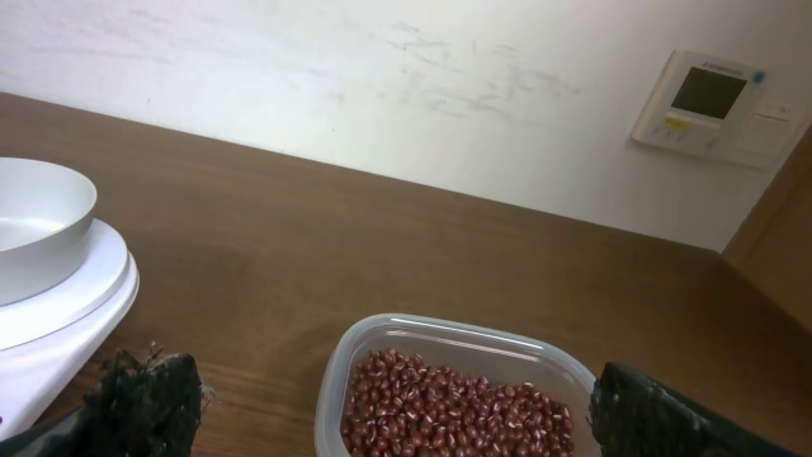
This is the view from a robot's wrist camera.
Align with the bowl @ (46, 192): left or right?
left
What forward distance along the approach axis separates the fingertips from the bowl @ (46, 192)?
20.2 cm
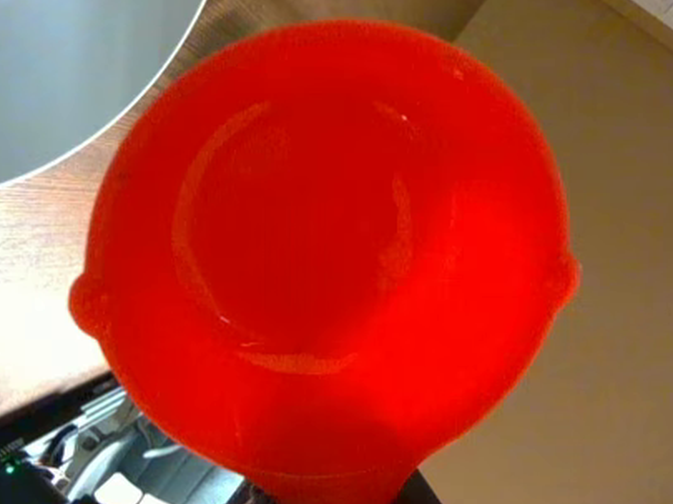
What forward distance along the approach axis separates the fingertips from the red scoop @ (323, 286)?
1.0 cm
